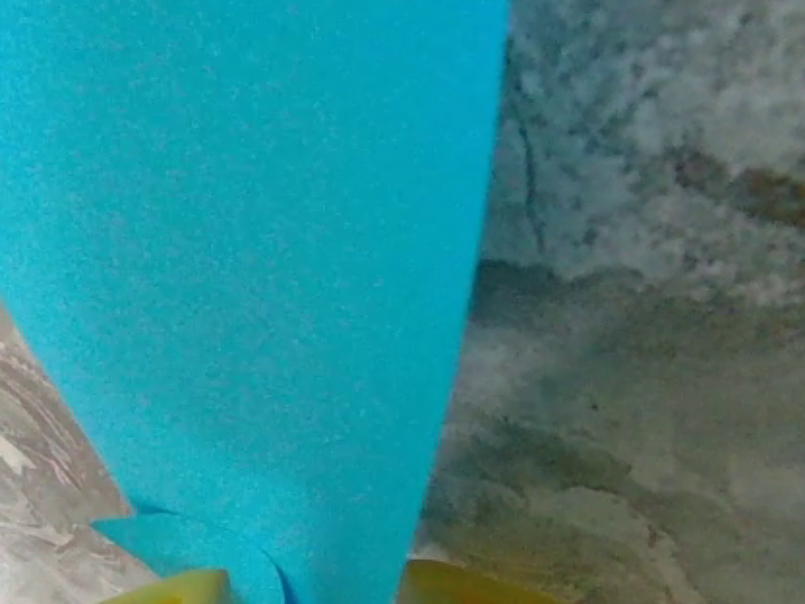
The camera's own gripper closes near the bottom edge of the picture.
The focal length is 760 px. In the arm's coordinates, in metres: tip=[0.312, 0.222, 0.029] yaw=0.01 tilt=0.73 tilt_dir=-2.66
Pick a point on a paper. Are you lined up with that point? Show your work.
Paper: pixel (186, 86)
Spot straight below the gripper: (345, 565)
Error right in the picture ≈ -0.021 m
Error up in the picture ≈ 0.059 m
Picture right, in the arm's axes = (cos(yaw), sin(yaw)) = (cos(0.01), sin(0.01)) = (1.000, 0.010)
Picture up, in the arm's axes = (-sin(yaw), cos(yaw)) = (-0.010, 1.000)
Move = error right × picture right + error up × picture up = -0.021 × (1.000, 0.010) + 0.059 × (-0.010, 1.000) = (-0.022, 0.059) m
Target = tip + move = (0.312, 0.222) + (-0.022, 0.059) = (0.290, 0.281) m
Distance to move = √((-0.022)² + 0.059²) = 0.063 m
Lined up (within 0.02 m)? 0.063 ≥ 0.02, so no
